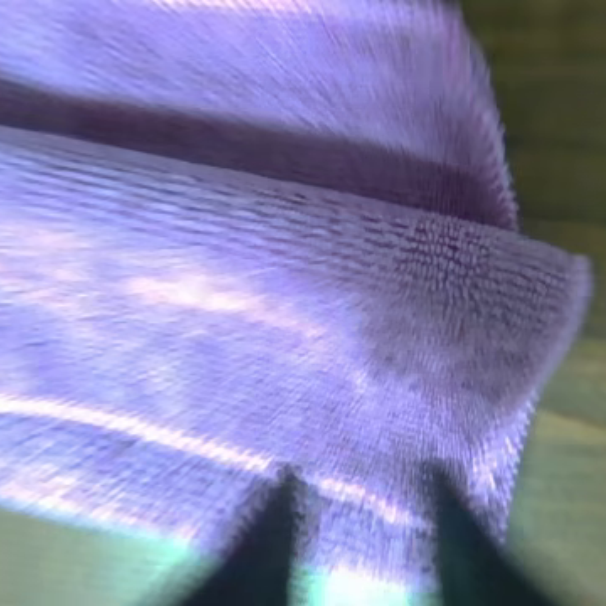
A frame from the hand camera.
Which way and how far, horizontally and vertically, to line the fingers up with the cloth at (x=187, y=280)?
4.2cm left, 2.0cm up
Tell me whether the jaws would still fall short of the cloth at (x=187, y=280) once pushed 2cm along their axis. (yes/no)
Yes
